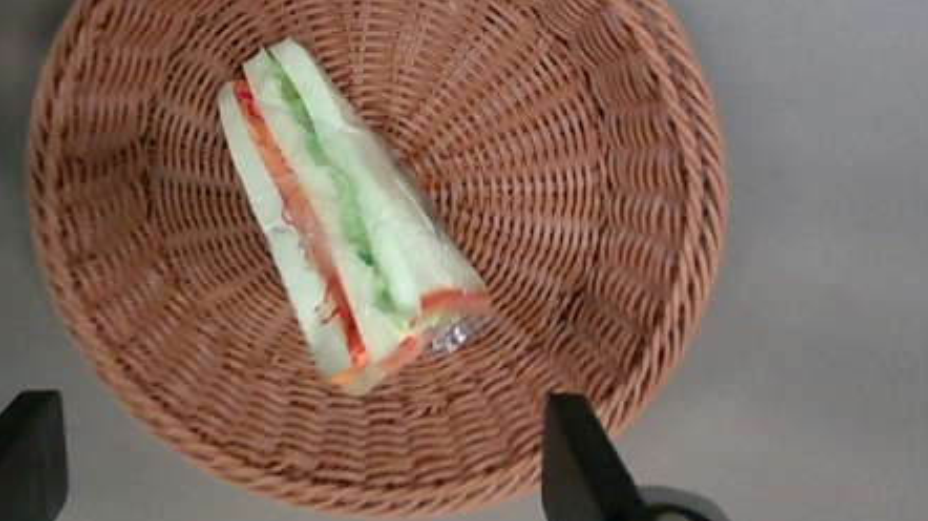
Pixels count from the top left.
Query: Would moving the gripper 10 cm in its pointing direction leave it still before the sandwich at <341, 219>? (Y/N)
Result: Y.
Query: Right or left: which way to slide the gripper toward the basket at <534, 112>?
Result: right
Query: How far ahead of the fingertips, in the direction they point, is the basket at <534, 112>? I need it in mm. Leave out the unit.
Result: 204
